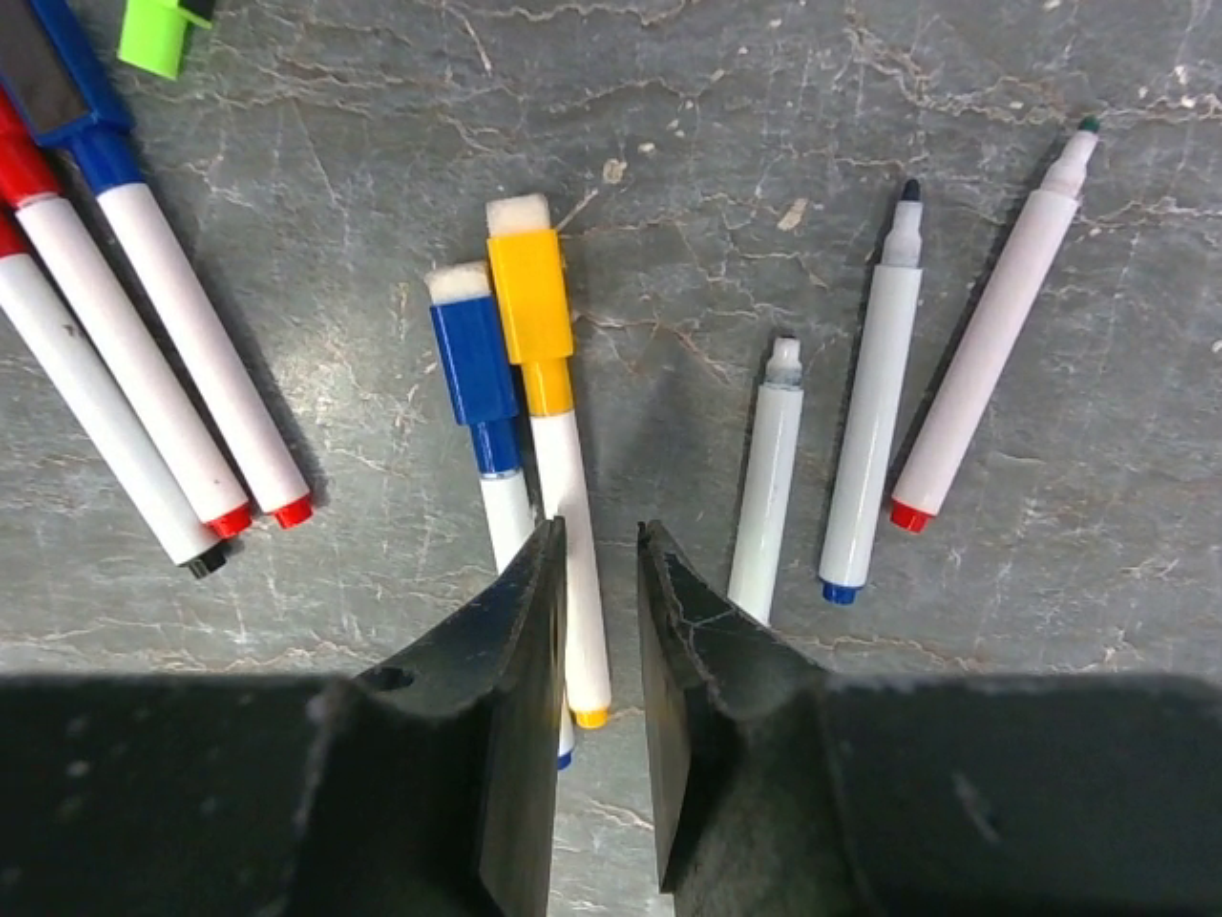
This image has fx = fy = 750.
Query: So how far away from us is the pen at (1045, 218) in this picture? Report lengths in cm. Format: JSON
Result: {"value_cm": 14.2}
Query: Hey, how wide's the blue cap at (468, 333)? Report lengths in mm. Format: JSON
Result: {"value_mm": 12}
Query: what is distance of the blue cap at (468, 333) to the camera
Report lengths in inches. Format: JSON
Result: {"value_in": 5.6}
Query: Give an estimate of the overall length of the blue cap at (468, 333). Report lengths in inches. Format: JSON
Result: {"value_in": 1.4}
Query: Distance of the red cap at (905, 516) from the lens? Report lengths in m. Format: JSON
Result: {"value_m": 0.157}
